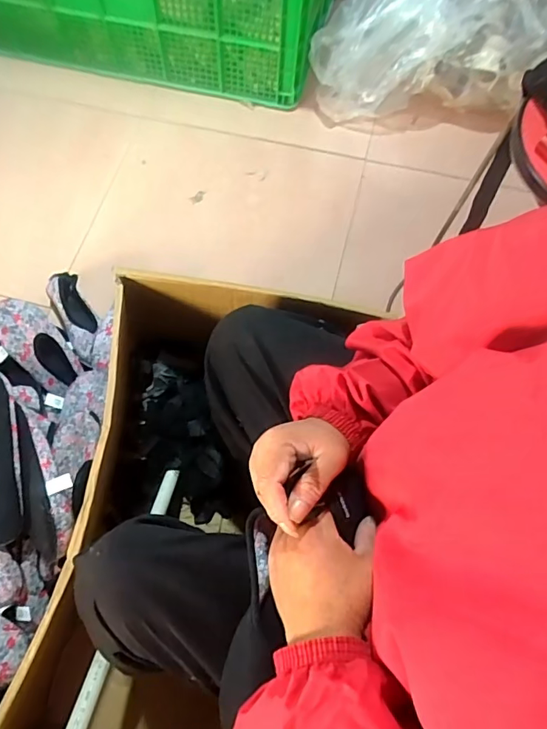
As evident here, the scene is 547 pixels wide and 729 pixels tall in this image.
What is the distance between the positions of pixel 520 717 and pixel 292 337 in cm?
48.9

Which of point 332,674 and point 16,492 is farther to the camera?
point 16,492

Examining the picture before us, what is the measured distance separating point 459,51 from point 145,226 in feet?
2.692

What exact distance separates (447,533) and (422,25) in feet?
4.082

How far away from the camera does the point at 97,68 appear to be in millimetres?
1380

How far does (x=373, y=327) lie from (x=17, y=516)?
0.549m

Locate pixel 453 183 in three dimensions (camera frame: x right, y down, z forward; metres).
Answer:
(0.444, -0.447, 1.268)

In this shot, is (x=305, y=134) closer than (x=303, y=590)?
No

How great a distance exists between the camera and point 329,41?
120.0cm

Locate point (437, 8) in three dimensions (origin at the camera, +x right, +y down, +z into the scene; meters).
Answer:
(0.356, -0.779, 1.144)

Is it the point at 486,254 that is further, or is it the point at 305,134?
the point at 305,134

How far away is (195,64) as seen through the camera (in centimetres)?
130.5

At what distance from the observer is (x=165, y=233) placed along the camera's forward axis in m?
1.184

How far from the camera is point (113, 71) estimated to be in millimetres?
1353

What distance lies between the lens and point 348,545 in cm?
38.8

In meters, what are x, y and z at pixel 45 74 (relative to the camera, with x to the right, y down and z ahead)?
(-0.586, -0.735, 1.246)

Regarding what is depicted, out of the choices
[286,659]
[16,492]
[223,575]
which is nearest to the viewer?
[286,659]

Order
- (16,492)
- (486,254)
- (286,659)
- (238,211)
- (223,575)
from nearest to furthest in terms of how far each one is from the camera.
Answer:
(286,659) → (486,254) → (223,575) → (16,492) → (238,211)

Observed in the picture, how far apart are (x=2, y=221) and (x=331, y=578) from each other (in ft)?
4.301

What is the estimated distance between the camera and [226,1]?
1.192 metres

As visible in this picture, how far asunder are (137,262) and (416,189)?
2.343ft

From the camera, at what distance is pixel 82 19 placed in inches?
48.91

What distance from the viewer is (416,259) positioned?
0.479m
